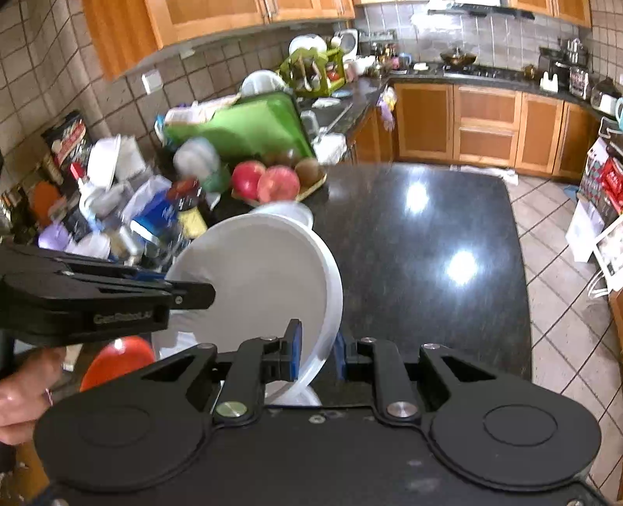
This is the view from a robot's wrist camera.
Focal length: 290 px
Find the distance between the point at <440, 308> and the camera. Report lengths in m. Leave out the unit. 0.347
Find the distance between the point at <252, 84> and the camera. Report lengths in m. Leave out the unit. 1.168
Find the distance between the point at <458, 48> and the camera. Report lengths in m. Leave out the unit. 1.932
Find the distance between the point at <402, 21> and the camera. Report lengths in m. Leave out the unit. 2.036
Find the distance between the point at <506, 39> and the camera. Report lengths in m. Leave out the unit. 1.713
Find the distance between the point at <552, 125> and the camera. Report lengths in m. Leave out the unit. 1.656
